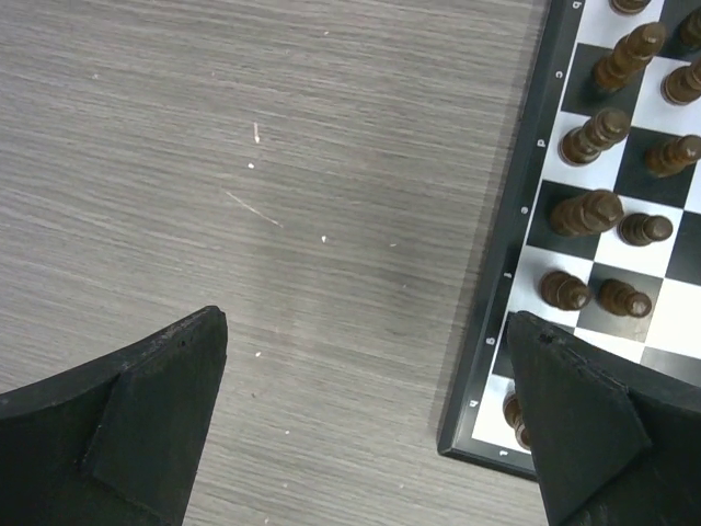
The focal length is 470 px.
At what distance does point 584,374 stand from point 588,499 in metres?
0.025

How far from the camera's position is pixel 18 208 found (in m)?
0.285

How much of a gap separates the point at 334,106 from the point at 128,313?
164 mm

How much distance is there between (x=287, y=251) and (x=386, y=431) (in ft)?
0.358

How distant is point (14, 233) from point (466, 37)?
0.278m

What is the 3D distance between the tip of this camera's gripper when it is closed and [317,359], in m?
0.113

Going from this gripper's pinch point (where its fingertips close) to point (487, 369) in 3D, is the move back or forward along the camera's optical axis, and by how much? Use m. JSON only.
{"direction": "forward", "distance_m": 0.073}

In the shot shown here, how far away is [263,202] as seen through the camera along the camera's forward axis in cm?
25.7

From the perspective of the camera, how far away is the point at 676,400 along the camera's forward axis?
0.239 feet

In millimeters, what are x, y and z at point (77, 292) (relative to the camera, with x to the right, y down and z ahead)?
(-158, 17, 280)

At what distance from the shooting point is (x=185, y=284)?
0.267 meters

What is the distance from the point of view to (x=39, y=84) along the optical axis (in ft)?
0.915

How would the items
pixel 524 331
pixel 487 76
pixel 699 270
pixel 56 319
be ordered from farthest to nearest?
pixel 56 319 > pixel 487 76 > pixel 699 270 > pixel 524 331

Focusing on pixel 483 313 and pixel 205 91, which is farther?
pixel 205 91

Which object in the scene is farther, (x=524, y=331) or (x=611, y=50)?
(x=611, y=50)

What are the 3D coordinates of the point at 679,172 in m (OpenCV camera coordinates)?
(0.146, -0.040, 0.201)

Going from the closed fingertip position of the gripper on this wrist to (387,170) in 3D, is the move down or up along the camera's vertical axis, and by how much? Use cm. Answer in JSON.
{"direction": "up", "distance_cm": 6.6}

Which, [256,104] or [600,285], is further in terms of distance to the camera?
[256,104]

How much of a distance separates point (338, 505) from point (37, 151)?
26.4 cm

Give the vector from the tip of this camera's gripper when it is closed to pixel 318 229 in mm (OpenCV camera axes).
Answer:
(-22, -36, 103)

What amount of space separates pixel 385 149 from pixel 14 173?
0.218 m

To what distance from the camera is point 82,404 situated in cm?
8.0

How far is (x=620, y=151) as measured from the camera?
0.676 feet

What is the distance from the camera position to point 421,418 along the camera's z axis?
0.246 m

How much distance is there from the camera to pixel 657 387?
0.081m

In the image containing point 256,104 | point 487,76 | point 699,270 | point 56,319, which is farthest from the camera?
point 56,319

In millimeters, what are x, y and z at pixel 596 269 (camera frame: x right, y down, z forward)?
(112, 3, 210)
